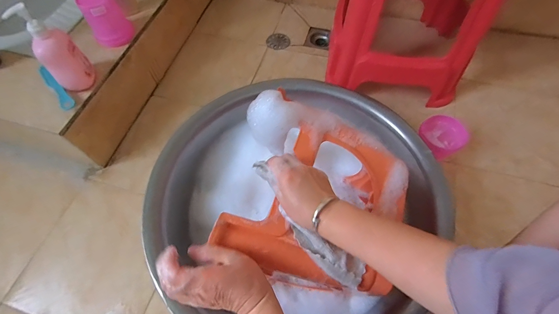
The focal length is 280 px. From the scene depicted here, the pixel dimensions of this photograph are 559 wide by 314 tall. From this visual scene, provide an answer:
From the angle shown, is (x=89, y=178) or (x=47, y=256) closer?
(x=47, y=256)

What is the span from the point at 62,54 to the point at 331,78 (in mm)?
655

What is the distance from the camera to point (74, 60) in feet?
1.93

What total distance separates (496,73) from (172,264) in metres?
1.16

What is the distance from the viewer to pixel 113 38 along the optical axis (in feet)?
2.25

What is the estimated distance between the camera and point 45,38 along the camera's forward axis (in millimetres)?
541

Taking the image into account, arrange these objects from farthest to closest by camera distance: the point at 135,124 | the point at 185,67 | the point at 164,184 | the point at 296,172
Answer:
1. the point at 185,67
2. the point at 135,124
3. the point at 164,184
4. the point at 296,172

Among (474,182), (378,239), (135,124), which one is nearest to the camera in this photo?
(378,239)

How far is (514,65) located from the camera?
36.55 inches

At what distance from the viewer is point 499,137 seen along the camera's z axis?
76.4 cm

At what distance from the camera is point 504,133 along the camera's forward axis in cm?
77.5

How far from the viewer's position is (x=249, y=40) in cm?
97.1

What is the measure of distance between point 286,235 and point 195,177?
315 millimetres

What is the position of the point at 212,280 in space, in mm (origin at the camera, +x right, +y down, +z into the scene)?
(-71, 131, 290)

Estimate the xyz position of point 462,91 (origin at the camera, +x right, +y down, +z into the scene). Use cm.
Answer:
(55.0, -19.9, 82.8)

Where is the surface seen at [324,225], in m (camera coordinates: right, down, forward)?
(0.052, 0.079, 0.319)

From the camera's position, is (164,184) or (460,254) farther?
(164,184)

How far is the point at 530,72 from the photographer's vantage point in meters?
0.91

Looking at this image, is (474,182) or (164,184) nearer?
(164,184)

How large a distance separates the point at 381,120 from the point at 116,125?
674mm

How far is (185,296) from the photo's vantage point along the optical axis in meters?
0.30

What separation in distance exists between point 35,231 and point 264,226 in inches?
24.76

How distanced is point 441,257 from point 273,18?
3.164ft
